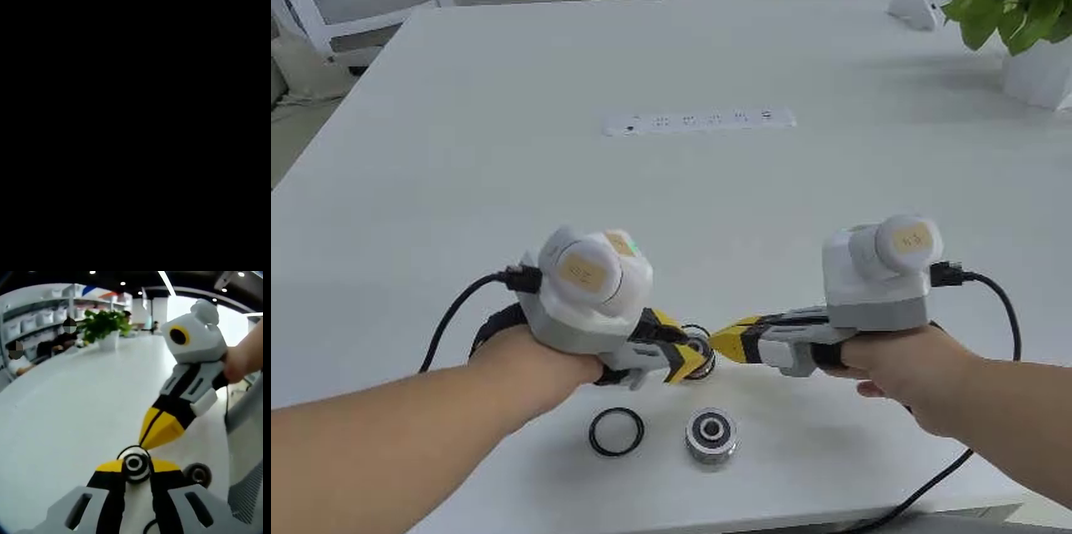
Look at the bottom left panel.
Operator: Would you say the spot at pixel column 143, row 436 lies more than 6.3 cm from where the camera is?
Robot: yes
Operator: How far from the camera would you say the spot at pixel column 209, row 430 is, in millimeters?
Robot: It's about 175 mm away.
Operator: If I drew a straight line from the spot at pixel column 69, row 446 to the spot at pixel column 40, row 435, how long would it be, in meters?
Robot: The distance is about 0.08 m.
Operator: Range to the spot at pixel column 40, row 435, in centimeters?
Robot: Approximately 18 cm.
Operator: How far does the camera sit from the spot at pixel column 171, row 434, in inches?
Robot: 5 in from the camera.
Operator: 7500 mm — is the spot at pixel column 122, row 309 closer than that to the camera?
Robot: yes
